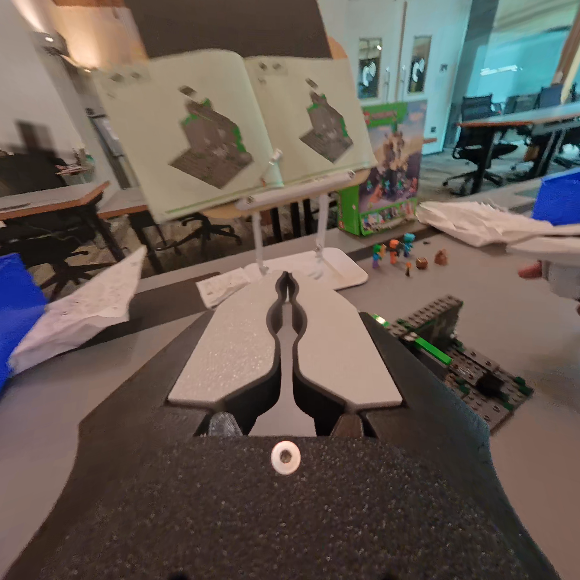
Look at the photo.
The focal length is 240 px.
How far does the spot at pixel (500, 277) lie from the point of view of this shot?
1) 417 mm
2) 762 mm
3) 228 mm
1

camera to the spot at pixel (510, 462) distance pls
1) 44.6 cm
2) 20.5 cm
2

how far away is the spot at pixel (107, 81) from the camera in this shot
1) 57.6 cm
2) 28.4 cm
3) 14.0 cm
2

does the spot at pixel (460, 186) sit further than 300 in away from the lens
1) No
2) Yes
1

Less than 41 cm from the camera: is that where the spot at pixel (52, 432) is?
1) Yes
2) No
1

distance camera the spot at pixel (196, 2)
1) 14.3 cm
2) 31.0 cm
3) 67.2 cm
2

